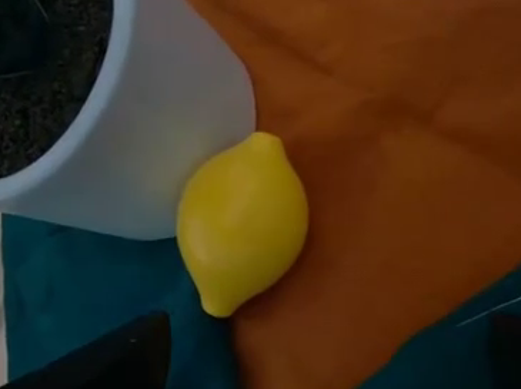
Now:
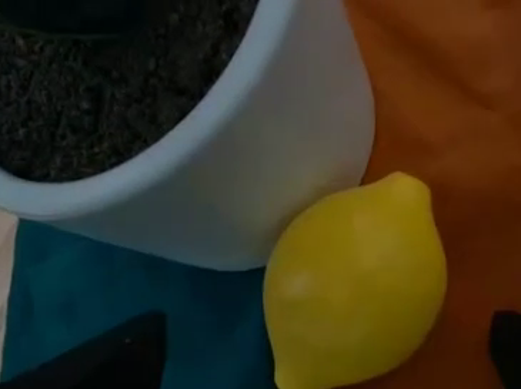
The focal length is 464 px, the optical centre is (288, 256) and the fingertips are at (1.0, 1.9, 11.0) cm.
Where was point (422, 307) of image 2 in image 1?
[290, 225]
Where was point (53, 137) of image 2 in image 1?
[0, 149]
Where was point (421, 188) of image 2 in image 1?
[274, 139]
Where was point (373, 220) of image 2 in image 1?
[241, 170]
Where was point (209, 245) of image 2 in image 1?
[133, 213]
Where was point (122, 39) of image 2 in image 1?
[33, 72]
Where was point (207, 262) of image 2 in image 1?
[141, 232]
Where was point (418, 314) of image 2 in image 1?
[288, 230]
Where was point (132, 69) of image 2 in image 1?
[43, 91]
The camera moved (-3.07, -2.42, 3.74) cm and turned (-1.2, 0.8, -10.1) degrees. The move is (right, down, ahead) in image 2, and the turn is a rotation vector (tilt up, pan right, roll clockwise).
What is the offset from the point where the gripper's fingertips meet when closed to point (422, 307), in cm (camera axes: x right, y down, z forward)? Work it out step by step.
In image 1: (290, 225)
Lens distortion: small
With the camera's turn undone = (290, 225) rotated by (1.2, -0.8, 10.1) degrees = (290, 216)
Shift in x = 290 − 422 = -132 px
Pixels from centre = 290 − 288 = 2 px
Depth = (focal length × move right − pixels from centre × move ahead) / shift = (464 × (-3.07) − 2 × 3.74) / (-132) = (-1424.48 − 7.48) / (-132) = -1431.96 / (-132) = 10.8 cm
Right of the camera = (x − centre x) × depth / focal length = (422 − 288) × 10.8 / 464 = 3.1 cm
Down from the camera = (y − centre y) × depth / focal length = (307 − 256) × 10.8 / 464 = 1.2 cm
From the fingertips = (right, down, depth) − fingertips = (3.1, 1.2, 10.8) − (1.0, 1.9, 11.0) = (2.1, -0.7, -0.2) cm
Between the fingers? maybe
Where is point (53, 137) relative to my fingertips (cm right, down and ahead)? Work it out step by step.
In image 1: (0, 149)
Lens distortion: small
With the camera's turn undone = (0, 149) rotated by (1.2, -0.8, 10.1) degrees = (14, 88)
Shift in y = 88 − 137 = -49 px
Pixels from centre = 88 − 256 = -168 px
Depth = (focal length × move down − pixels from centre × move ahead) / shift = (464 × (-2.42) − (-168) × 3.74) / (-49) = (-1122.88 − (-628.32)) / (-49) = -494.56 / (-49) = 10.1 cm
Right of the camera = (x − centre x) × depth / focal length = (53 − 288) × 10.1 / 464 = -5.1 cm
Down from the camera = (y − centre y) × depth / focal length = (137 − 256) × 10.1 / 464 = -2.6 cm
From the fingertips = (right, down, depth) − fingertips = (-5.1, -2.6, 10.1) − (1.0, 1.9, 11.0) = (-6.1, -4.5, -0.9) cm
Between the fingers? no
